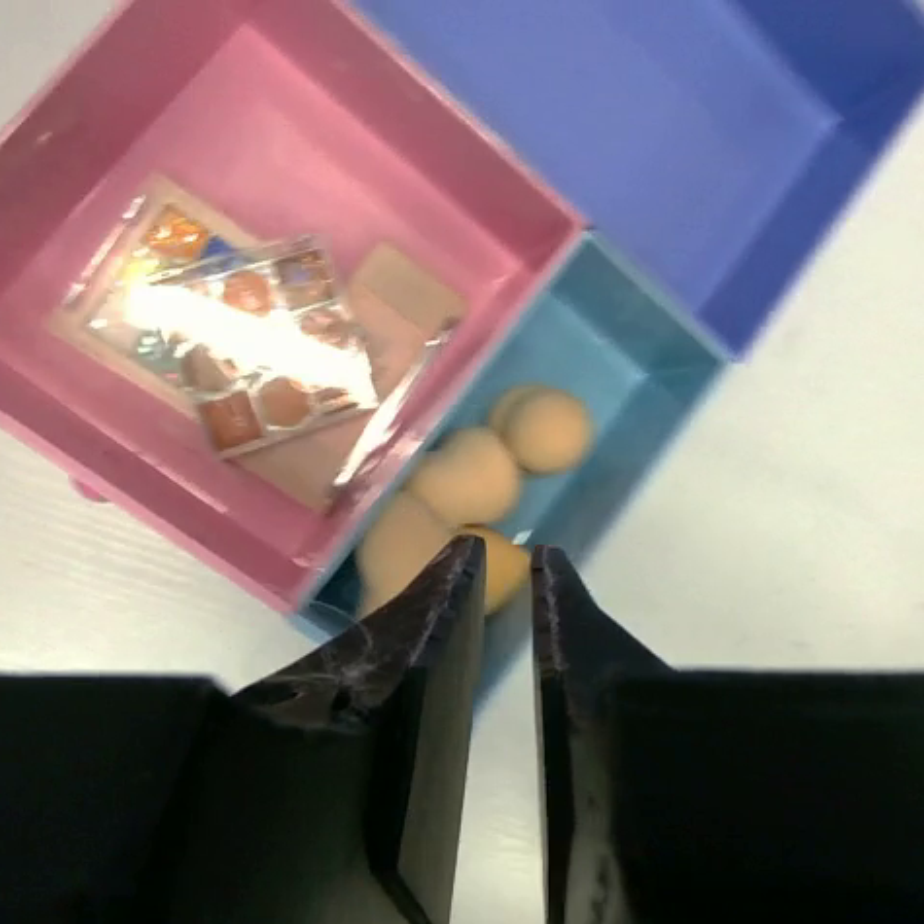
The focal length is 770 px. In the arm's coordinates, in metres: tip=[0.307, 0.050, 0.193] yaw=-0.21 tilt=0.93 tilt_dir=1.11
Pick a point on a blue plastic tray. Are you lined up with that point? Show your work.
Blue plastic tray: at (710, 131)
Where the gripper would land if lowered straight down: (414, 524)
Error right in the image ~ 0.145 m
Error up in the image ~ 0.177 m
Image right, in the arm's axes = (cos(yaw), sin(yaw)) = (cos(-0.21), sin(-0.21)) = (0.978, -0.208)
Image up, in the arm's axes = (-sin(yaw), cos(yaw)) = (0.208, 0.978)
Move = error right * image right + error up * image up = 0.145 * (0.978, -0.208) + 0.177 * (0.208, 0.978) = (0.179, 0.143) m
New position = tip + move = (0.307, 0.050) + (0.179, 0.143) = (0.486, 0.193) m
Distance to move = sqrt(0.179**2 + 0.143**2) = 0.229 m
Lined up (within 0.02 m)? 0.229 >= 0.02, so no
